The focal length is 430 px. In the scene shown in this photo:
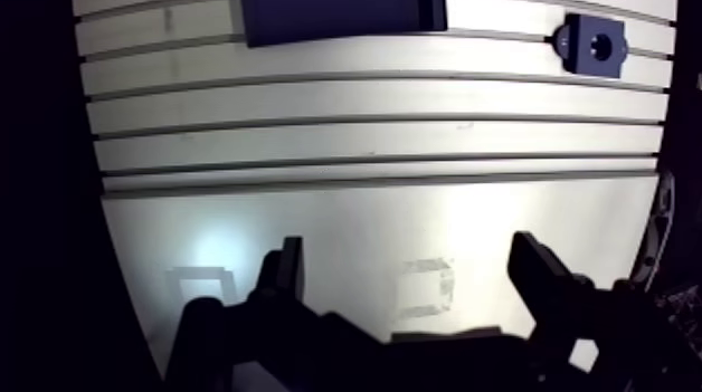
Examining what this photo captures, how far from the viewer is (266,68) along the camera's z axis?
449 millimetres

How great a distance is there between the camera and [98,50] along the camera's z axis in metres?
0.418

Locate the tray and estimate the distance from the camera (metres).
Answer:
(342, 10), 0.424 metres

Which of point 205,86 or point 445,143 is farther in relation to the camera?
point 445,143

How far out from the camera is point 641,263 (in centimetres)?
59.9

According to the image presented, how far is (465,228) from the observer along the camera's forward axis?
544 mm

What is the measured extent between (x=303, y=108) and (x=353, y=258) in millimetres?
201

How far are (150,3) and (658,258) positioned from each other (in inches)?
32.45

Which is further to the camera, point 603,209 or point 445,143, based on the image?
point 603,209

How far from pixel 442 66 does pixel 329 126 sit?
146mm

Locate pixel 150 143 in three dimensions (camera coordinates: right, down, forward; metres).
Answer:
(-0.240, -0.063, 0.472)

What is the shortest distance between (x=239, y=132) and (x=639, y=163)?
1.854ft

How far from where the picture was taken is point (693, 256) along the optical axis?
1.894m

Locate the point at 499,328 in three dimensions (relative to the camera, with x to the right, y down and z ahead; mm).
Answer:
(236, 210, 629)

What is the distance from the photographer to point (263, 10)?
0.417 metres

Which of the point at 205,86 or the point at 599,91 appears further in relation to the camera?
the point at 599,91

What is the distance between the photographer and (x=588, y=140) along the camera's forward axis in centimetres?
51.5

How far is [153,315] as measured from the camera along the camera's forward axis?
0.563m
